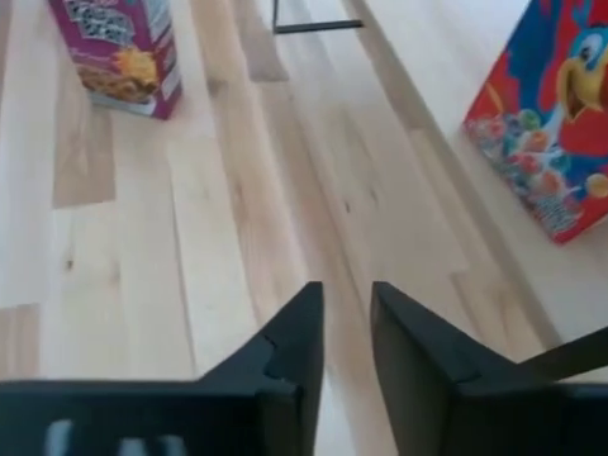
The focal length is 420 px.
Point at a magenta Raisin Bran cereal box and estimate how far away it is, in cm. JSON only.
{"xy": [115, 31], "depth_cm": 29.8}
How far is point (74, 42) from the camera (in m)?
0.314
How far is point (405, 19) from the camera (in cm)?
23.9
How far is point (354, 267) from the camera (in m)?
0.321
